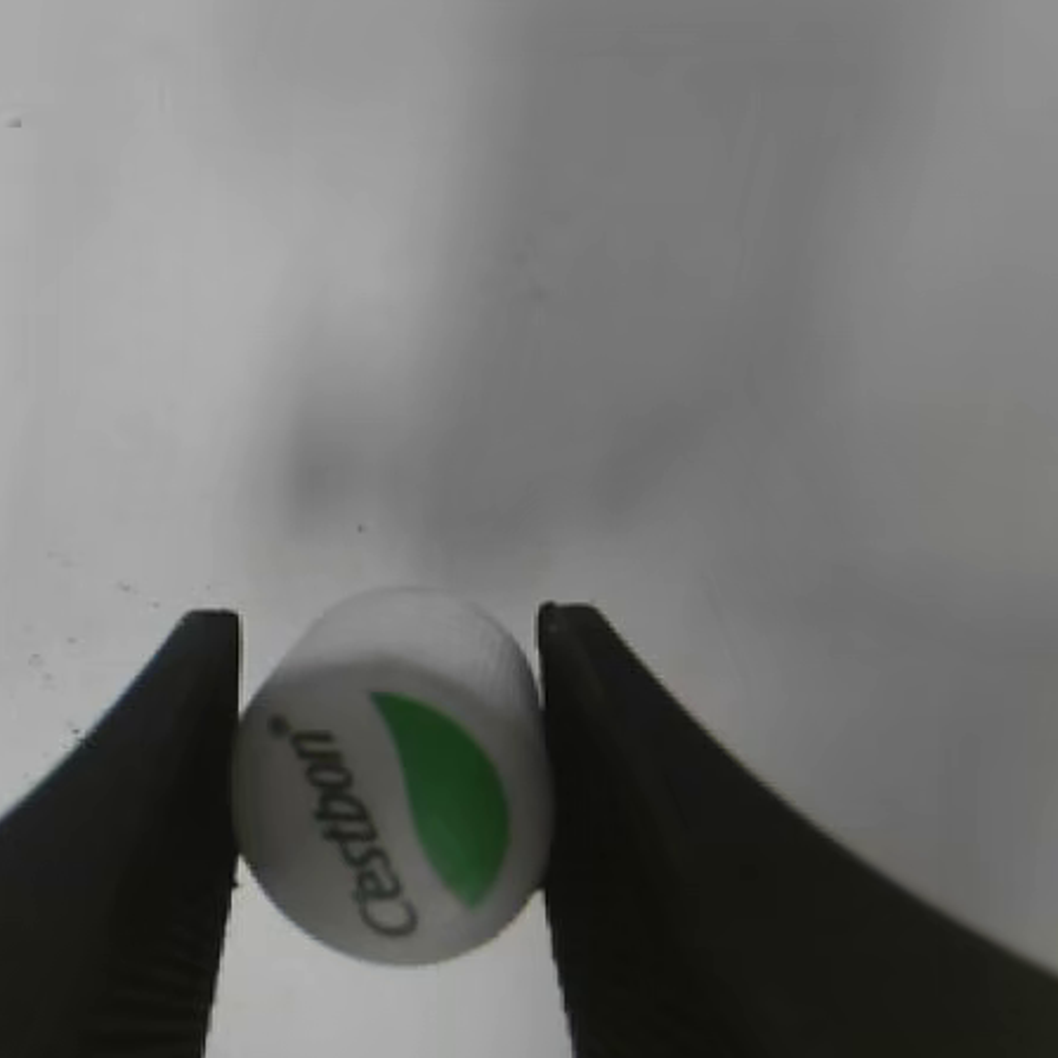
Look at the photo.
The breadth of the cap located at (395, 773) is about 0.029 m.
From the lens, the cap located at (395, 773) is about 0.099 m away.
